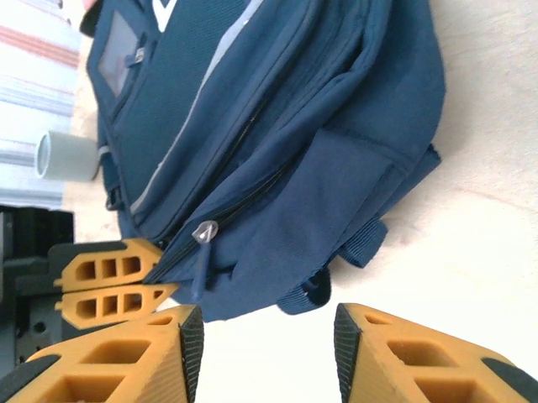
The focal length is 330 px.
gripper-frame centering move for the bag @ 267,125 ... 0.2 centimeters left, 2.7 centimeters up
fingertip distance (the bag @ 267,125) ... 11.4 centimeters
